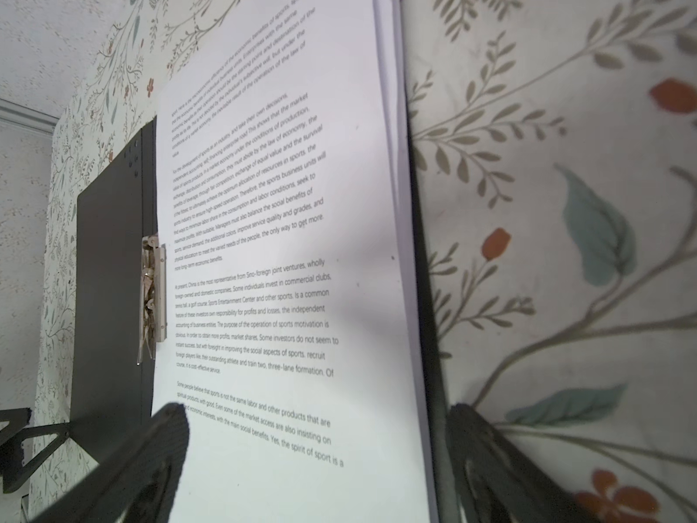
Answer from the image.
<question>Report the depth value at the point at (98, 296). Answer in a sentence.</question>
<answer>The distance between the lens and the point at (98, 296) is 31.0 cm.</answer>
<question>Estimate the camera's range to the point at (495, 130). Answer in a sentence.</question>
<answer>The point at (495, 130) has a depth from the camera of 10.0 cm.</answer>
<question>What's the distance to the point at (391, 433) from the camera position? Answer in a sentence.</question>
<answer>The range from the camera to the point at (391, 433) is 11.3 cm.</answer>
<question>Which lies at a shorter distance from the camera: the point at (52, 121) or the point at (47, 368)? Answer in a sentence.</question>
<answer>The point at (52, 121) and the point at (47, 368) differ in depth, and the closer of them is the point at (47, 368).</answer>
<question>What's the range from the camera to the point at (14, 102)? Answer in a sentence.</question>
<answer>Relative to the camera, the point at (14, 102) sits at a depth of 52.2 cm.</answer>
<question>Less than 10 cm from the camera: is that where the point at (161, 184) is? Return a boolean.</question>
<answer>False</answer>
